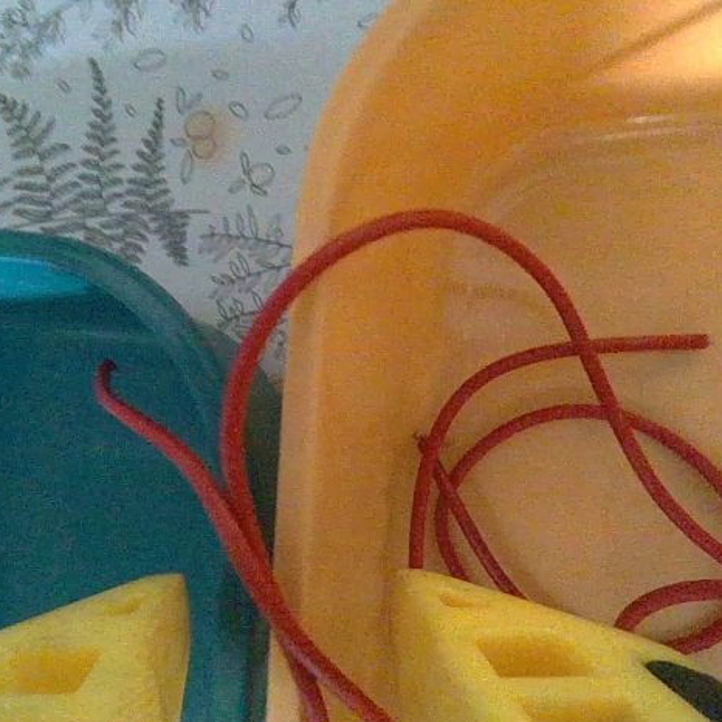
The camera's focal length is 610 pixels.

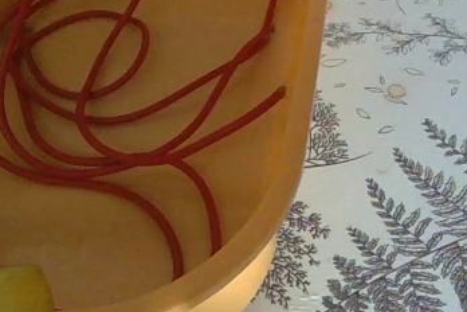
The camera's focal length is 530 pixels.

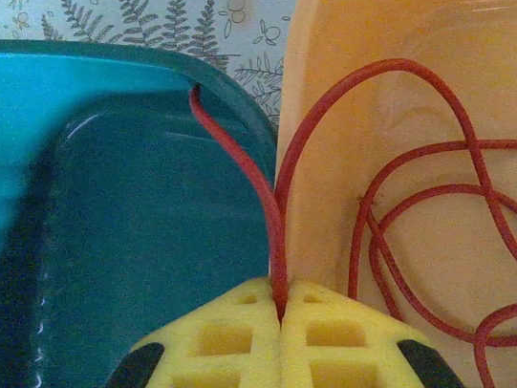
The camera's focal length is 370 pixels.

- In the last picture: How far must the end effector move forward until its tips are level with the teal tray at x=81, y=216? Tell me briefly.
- 95 millimeters ahead.
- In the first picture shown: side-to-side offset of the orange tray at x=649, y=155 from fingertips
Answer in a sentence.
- My estimate is 79 millimeters right.
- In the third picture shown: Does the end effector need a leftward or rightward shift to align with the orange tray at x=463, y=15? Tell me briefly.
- Should be right.
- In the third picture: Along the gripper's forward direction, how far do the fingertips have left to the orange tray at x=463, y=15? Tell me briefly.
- Around 73 millimeters to go.
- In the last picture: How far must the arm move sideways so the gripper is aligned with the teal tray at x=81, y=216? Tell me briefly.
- 102 millimeters left.
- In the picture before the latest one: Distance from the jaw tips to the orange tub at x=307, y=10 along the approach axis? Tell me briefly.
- 86 millimeters more.
